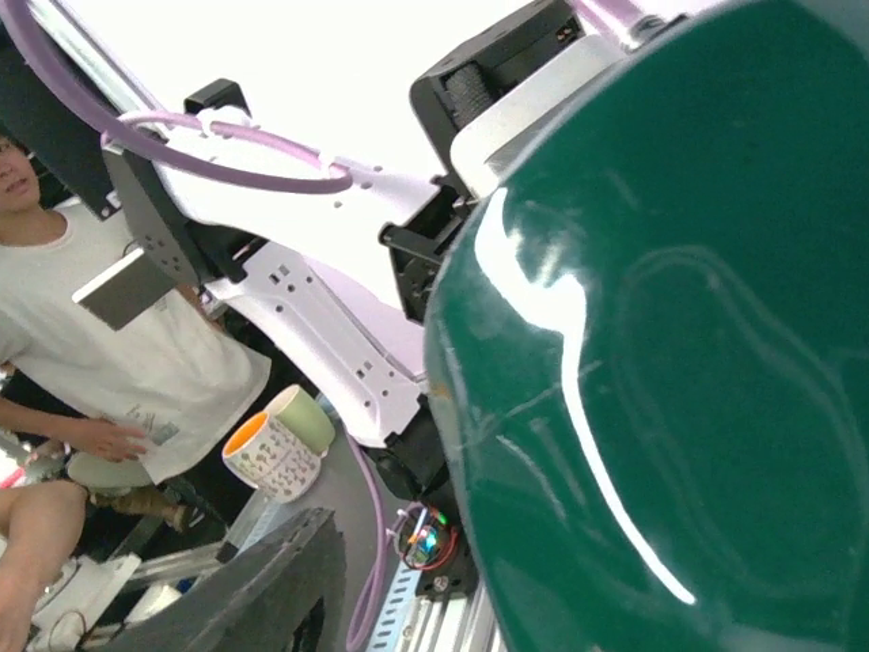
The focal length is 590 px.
**Tell me the width of the beige cup at <269, 458> in the real world. In centimetres, please.**
Probably around 9.5 cm.

**How much distance separates the camera from the beige cup at <269, 458>, in centimetres?**
I'd say 85.0 cm.

**Along its longest axis, how long is the beige cup at <269, 458>, in centimetres?**
Roughly 13.6 cm at its longest.

